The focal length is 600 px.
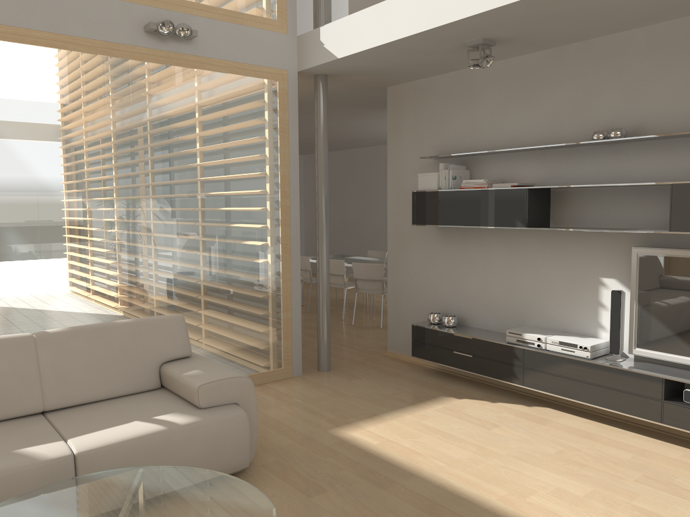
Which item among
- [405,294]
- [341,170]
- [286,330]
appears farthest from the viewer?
[341,170]

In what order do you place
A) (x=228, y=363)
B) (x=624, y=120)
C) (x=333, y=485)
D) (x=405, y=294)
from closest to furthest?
(x=333, y=485), (x=624, y=120), (x=228, y=363), (x=405, y=294)

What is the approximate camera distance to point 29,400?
3185 mm

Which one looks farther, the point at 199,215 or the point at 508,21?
the point at 199,215

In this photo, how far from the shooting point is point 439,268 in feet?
18.1

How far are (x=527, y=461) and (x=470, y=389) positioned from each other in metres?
1.41

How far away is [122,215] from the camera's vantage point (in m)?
4.35

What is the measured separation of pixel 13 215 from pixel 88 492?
2221mm

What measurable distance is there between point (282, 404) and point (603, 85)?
3.32 metres

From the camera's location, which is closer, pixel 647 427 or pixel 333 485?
pixel 333 485

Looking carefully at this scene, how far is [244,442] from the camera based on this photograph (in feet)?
10.8

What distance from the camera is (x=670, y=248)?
3913 millimetres

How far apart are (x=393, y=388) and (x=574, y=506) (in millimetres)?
2124

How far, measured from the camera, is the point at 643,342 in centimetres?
400

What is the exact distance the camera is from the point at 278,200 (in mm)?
5167

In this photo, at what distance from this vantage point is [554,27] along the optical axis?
13.0 feet

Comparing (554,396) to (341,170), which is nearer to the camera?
(554,396)

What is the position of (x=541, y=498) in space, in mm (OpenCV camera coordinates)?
(1027, 1256, 3124)

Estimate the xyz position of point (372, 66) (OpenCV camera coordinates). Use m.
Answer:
(0.23, -1.62, 5.02)

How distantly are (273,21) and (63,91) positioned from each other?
1.84 m

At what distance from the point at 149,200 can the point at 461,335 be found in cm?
271

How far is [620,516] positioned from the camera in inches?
116

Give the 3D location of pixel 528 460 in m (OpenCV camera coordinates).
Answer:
(1.10, 1.21, 3.58)
